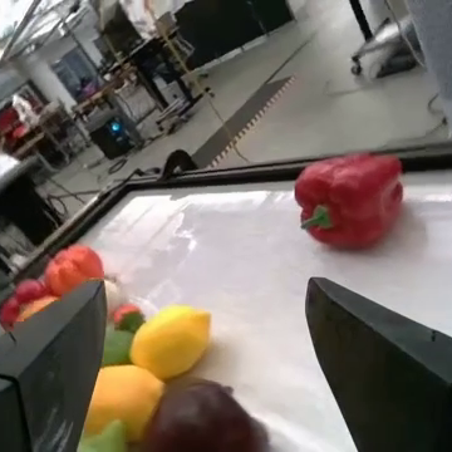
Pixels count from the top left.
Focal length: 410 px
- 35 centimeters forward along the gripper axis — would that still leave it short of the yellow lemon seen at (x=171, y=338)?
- no
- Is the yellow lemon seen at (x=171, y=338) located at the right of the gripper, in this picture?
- no
